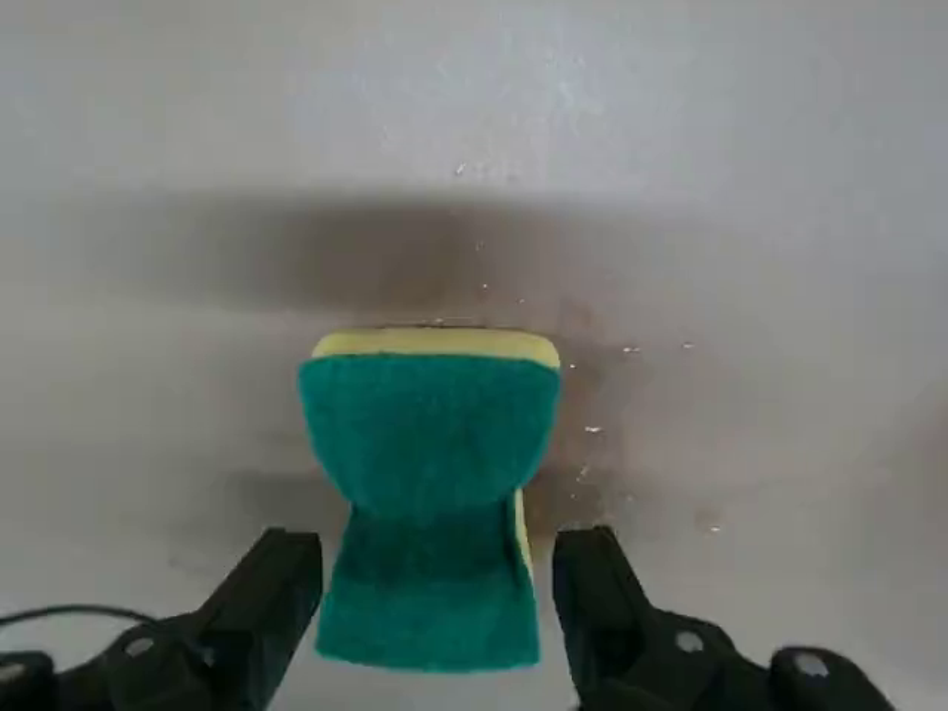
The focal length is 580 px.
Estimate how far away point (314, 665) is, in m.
0.214
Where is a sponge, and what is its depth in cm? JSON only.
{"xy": [427, 498], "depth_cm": 15.7}
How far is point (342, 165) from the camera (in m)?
0.160
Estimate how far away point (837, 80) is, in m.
0.156
